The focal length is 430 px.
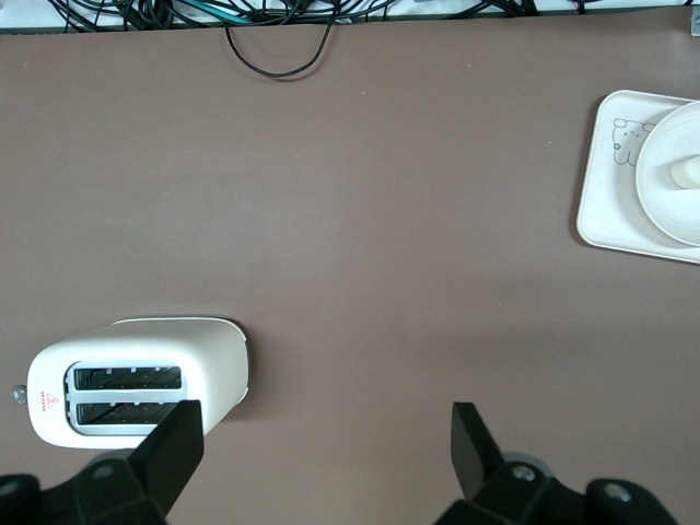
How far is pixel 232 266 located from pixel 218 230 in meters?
0.057

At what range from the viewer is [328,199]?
2.029 feet

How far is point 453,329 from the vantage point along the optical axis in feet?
2.020

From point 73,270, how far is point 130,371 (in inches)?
8.47

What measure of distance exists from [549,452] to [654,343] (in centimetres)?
21.6

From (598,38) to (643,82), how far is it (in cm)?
8.8

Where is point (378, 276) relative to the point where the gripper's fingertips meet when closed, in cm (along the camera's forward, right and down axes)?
(45.4, 4.7, -4.9)

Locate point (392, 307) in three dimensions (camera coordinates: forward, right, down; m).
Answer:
(0.619, 0.056, 0.059)

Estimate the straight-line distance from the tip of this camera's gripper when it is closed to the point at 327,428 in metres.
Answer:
0.498

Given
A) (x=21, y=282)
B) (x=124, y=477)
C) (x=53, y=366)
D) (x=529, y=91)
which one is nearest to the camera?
(x=124, y=477)

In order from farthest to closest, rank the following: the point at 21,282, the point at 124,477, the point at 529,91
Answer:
1. the point at 21,282
2. the point at 529,91
3. the point at 124,477

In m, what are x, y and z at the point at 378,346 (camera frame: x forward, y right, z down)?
(0.621, 0.037, 0.116)

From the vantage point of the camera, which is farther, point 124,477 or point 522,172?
point 522,172

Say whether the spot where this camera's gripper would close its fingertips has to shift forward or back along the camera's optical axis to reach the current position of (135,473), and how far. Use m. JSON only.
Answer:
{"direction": "back", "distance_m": 0.052}

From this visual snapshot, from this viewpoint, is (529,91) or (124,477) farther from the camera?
(529,91)

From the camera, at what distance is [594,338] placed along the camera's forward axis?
0.606 meters

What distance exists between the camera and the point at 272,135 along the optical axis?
2.032ft

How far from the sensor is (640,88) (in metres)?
0.594

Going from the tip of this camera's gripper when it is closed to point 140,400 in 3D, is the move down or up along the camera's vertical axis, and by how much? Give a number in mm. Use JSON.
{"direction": "down", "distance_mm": 96}

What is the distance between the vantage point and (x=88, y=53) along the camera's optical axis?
0.628 meters

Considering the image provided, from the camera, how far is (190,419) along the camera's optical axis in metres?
0.141

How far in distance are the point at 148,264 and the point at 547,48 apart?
2.167 feet

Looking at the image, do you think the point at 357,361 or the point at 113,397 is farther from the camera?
the point at 357,361

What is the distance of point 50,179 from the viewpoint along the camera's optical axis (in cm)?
63.7

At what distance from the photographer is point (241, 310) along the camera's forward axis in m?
0.629

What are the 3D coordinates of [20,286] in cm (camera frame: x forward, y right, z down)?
(64.4, -51.1, 2.9)

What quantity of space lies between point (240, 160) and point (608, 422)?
65.9 cm
